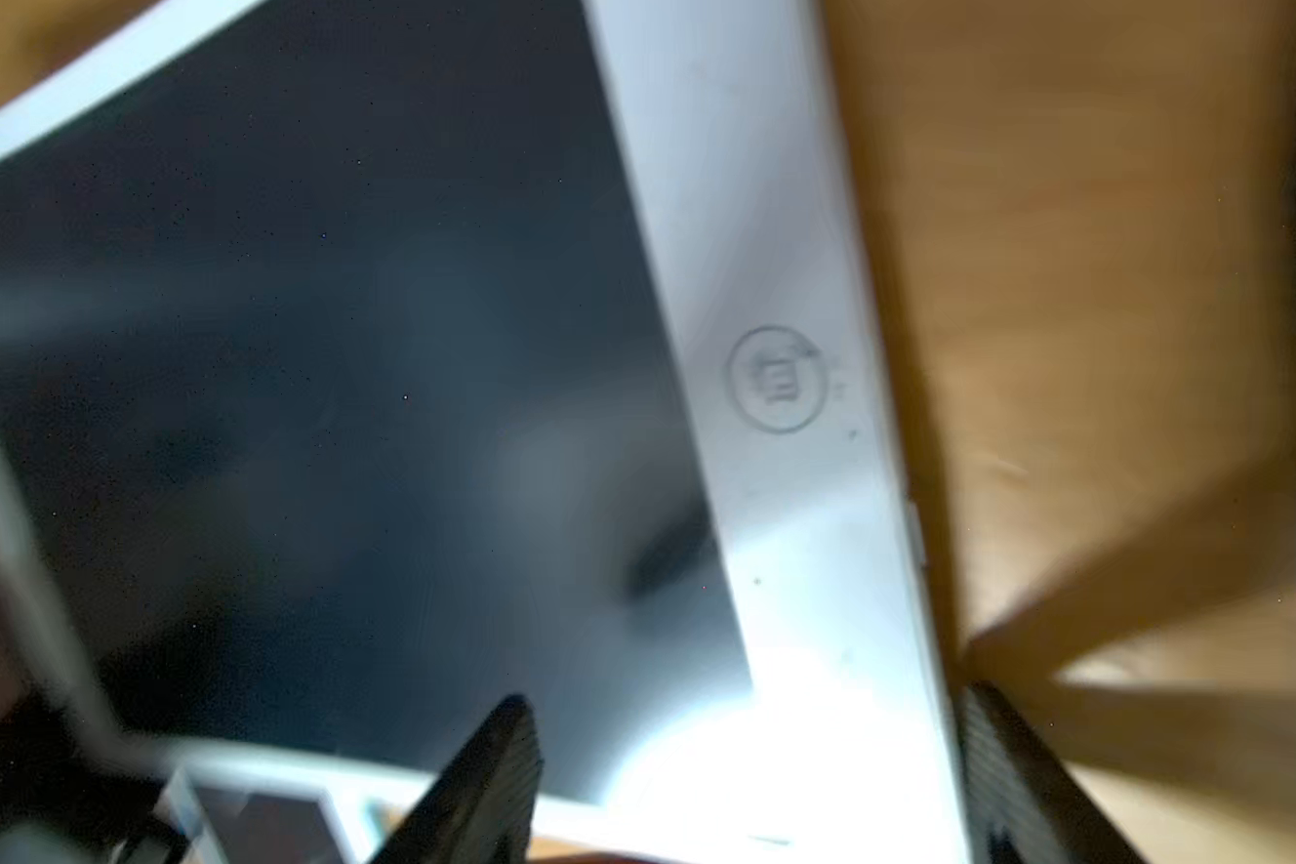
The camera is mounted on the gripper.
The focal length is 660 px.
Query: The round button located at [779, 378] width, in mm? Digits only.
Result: 14
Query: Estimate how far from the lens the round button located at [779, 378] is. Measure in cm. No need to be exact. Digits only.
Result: 9
